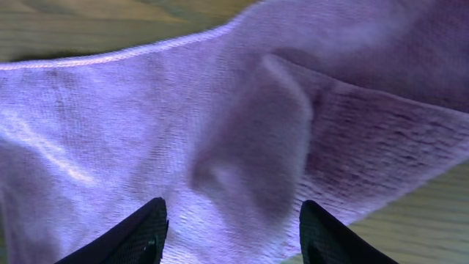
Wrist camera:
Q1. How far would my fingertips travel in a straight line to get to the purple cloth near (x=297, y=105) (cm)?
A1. Approximately 6.3cm.

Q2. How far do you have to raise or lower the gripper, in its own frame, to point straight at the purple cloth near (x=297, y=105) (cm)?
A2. Up: 3.3cm.

